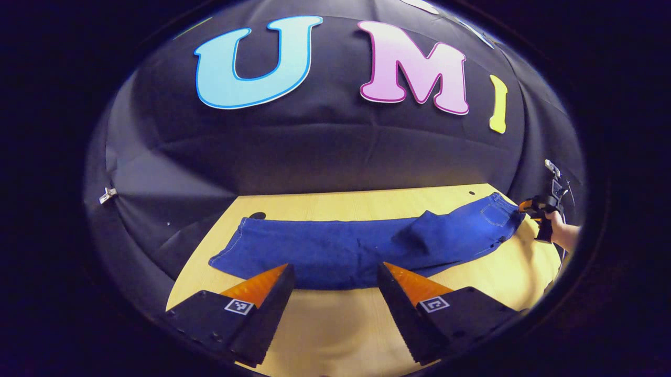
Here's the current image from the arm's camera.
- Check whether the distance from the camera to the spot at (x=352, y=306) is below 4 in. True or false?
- false
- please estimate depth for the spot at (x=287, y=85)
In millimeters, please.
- 294 mm
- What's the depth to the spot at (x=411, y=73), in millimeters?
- 278 mm
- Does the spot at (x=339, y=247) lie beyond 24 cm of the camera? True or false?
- true
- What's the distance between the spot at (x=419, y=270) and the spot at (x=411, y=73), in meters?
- 0.498 m
